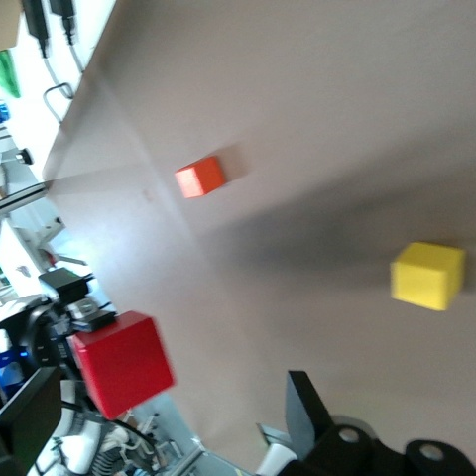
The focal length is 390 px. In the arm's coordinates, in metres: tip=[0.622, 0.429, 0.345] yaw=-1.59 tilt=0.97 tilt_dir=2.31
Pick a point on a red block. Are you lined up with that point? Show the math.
Red block: at (122, 361)
Going straight down, the gripper lands at: (464, 132)
Error right in the picture ≈ -0.089 m
Error up in the picture ≈ -0.110 m
Picture right, in the arm's axes = (cos(yaw), sin(yaw)) = (cos(-1.59), sin(-1.59)) = (-0.019, -1.000)
Picture up, in the arm's axes = (-sin(yaw), cos(yaw)) = (1.000, -0.019)
Move = error right · picture right + error up · picture up = -0.089 · (-0.019, -1.000) + (-0.110) · (1.000, -0.019) = (-0.108, 0.091) m
New position = tip + move = (0.622, 0.429) + (-0.108, 0.091) = (0.514, 0.520) m
Distance to move = √((-0.108)² + 0.091²) = 0.141 m
Lined up (within 0.02 m)? 0.141 ≥ 0.02, so no
